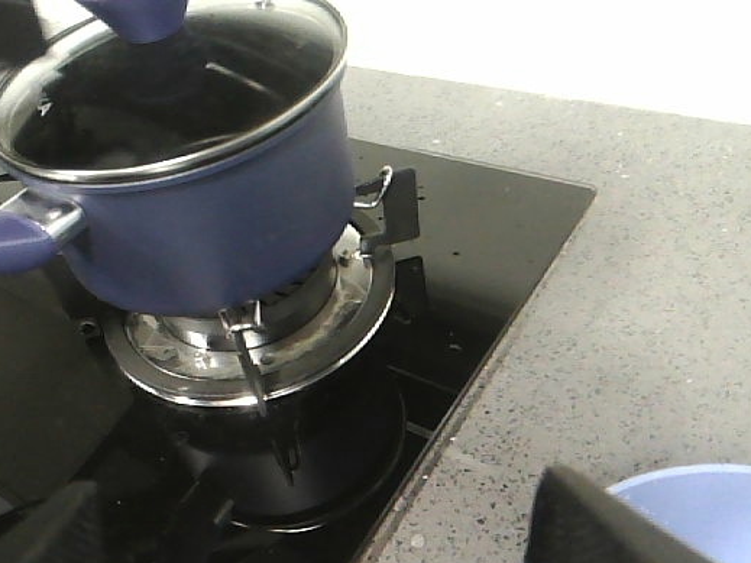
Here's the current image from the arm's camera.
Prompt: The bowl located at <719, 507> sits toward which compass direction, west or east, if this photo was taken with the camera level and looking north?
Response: East

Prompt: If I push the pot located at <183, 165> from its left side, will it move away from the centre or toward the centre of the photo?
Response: Toward the centre

